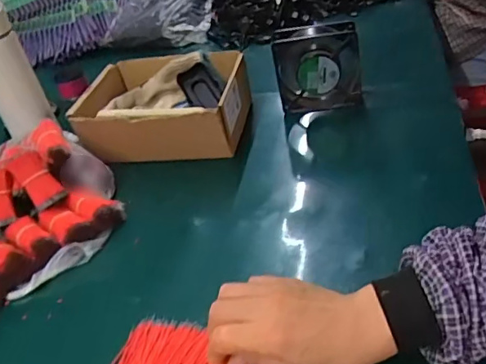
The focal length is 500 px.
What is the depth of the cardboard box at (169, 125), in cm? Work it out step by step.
Edge pixels: (66, 116), (252, 102)
Physical size ≈ 27.8 cm
Size in pixels = √((252 - 66)² + (116 - 102)²) = 187 px
Distance = focal length × physical size / size in pixels = 500 × 27.8 / 187 = 74.3 cm
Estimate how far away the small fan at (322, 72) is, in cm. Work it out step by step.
Edge pixels: (275, 73), (360, 62)
Physical size ≈ 12.7 cm
Size in pixels = √((360 - 275)² + (73 - 62)²) = 86 px
Distance = focal length × physical size / size in pixels = 500 × 12.7 / 86 = 73.8 cm
